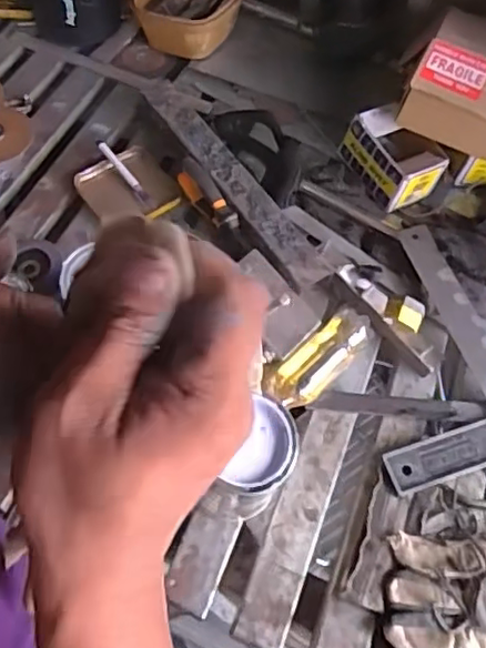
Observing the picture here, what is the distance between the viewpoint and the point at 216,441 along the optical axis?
0.787 ft

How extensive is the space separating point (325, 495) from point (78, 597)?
527 mm

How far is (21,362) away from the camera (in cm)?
36.7

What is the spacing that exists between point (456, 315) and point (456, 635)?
352mm

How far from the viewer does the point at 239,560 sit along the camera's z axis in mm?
736

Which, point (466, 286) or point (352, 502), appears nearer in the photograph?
point (352, 502)

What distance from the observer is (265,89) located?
3.375ft

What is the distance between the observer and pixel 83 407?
0.777 ft

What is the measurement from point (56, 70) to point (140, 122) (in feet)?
0.66

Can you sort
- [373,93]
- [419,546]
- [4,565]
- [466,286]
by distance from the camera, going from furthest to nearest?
[373,93] → [466,286] → [419,546] → [4,565]

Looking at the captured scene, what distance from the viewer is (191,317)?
0.25 metres

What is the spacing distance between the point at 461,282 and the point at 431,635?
398 mm

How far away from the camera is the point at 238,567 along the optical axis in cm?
73.3

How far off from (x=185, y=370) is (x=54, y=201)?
72.3 cm

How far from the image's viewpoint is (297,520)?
74.6 centimetres

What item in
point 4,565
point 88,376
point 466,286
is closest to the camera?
point 88,376

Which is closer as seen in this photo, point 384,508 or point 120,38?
point 384,508

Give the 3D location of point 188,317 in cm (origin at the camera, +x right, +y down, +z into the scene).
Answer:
(-2.1, -0.4, 24.8)

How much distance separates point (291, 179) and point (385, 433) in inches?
13.53

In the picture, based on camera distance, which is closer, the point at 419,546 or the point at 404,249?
the point at 419,546

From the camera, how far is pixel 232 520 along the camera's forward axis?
72.7cm

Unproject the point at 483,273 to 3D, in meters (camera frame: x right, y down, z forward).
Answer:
(0.301, -0.069, 0.857)

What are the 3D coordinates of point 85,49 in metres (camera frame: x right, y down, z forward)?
(-0.254, -0.445, 1.006)
